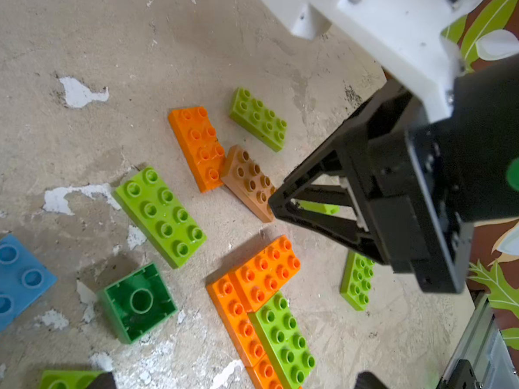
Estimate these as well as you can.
Determine whether the lime brick at (145, 197) is narrower than 0.02 m.
Nope.
What does the lime brick at (145, 197) measure lengthwise?
Around 0.061 m.
